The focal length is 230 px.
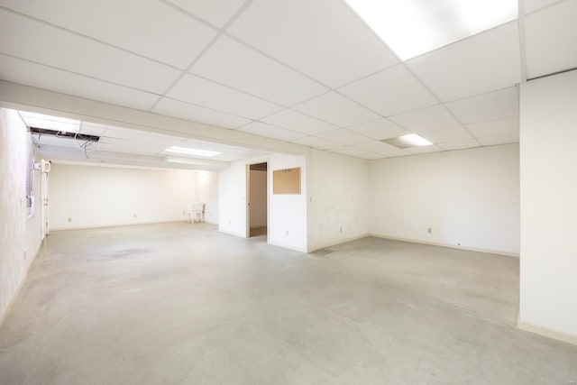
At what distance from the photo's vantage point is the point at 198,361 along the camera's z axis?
5.91ft

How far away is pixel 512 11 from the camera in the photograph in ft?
4.26

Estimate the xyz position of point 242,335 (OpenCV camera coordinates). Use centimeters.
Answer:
(-43, 134, 212)

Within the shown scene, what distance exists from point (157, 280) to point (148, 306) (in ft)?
2.81

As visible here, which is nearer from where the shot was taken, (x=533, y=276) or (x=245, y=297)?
(x=533, y=276)

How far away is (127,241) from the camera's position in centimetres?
628

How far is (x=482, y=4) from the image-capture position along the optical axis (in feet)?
4.14

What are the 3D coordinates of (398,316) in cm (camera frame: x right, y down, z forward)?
(119, 134, 246)

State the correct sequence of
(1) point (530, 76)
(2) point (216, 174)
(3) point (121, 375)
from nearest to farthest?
(3) point (121, 375)
(1) point (530, 76)
(2) point (216, 174)

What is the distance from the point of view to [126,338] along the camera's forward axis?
2076mm

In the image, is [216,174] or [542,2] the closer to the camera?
[542,2]

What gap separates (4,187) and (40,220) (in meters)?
4.63

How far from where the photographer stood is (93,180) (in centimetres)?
866

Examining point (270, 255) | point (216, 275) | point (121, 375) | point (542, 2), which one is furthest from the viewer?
point (270, 255)

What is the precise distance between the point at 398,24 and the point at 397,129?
7.97 feet

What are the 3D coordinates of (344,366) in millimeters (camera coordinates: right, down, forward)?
(431, 1331, 1742)

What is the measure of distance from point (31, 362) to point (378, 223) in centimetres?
691

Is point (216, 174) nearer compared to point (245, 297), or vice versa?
point (245, 297)

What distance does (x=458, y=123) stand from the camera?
339cm

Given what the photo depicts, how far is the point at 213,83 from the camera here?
6.86ft

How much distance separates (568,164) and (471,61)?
1.28 metres

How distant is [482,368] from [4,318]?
4.45 meters

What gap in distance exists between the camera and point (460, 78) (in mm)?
2055
